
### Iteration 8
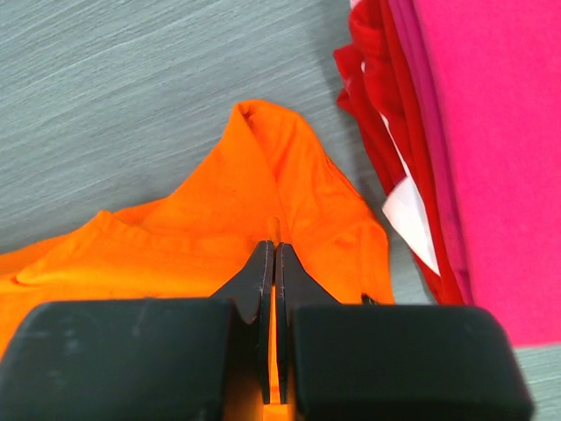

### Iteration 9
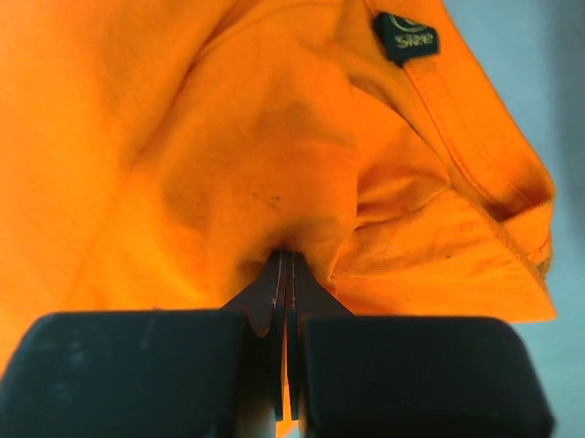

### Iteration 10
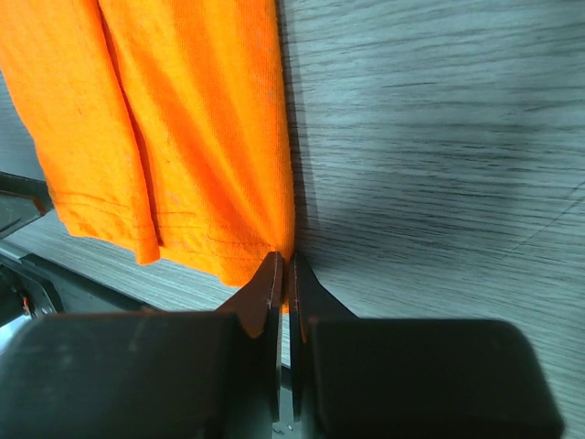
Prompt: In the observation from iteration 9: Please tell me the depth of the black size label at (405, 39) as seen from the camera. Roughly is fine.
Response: ~11cm

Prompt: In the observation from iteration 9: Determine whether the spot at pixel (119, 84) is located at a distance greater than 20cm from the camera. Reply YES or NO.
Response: NO

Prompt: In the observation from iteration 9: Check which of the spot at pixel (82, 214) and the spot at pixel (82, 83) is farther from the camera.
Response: the spot at pixel (82, 214)

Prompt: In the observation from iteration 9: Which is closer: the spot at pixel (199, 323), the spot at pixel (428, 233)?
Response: the spot at pixel (199, 323)

